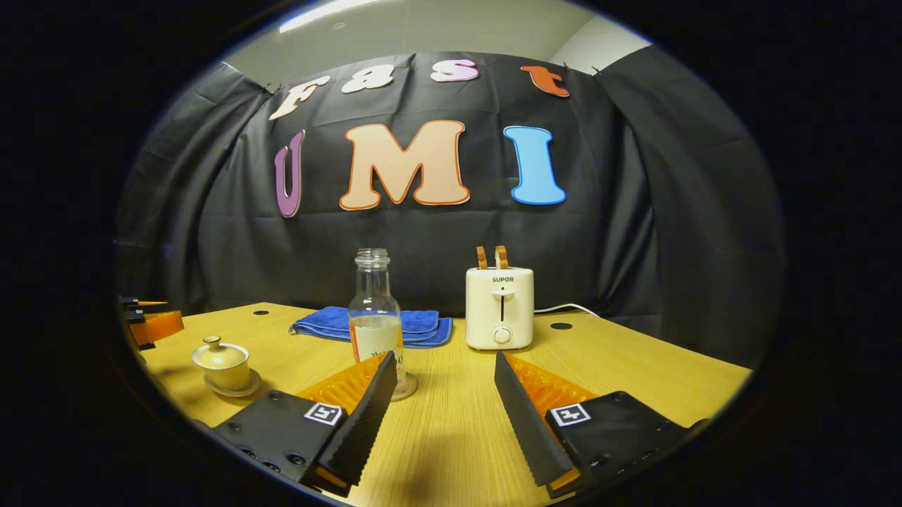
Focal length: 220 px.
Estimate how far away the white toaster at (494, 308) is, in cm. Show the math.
Real size ≈ 12.0 cm
Edge pixels: (465, 308), (533, 308)
Size in pixels = 533 - 465 = 68 px
Distance = focal length × real size / size in pixels = 220 × 12.0 / 68 = 38.8 cm
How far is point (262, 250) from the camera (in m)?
0.64
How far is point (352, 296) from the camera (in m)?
0.63
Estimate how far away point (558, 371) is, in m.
0.27
